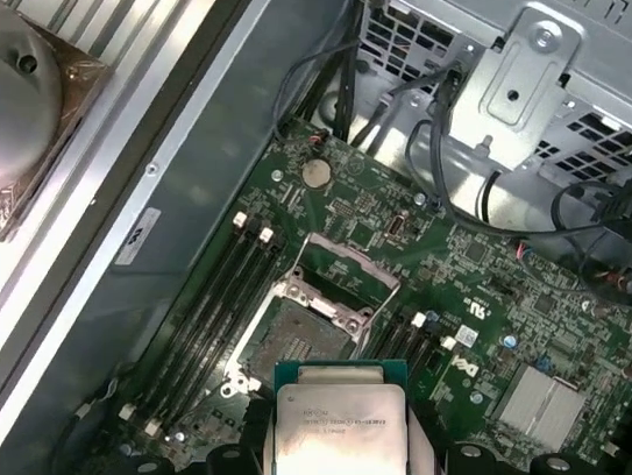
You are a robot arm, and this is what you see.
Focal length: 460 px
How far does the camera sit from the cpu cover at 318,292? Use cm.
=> Estimated at 31.0 cm.
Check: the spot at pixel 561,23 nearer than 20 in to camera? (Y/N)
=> Y.
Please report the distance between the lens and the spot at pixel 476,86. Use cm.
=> 24.4 cm or so.
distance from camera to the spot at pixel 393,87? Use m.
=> The camera is 0.348 m from the spot at pixel 393,87.
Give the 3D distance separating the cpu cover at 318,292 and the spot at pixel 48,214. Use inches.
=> Roughly 8.6 in in a straight line.
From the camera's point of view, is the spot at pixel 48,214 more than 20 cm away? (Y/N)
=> Y.
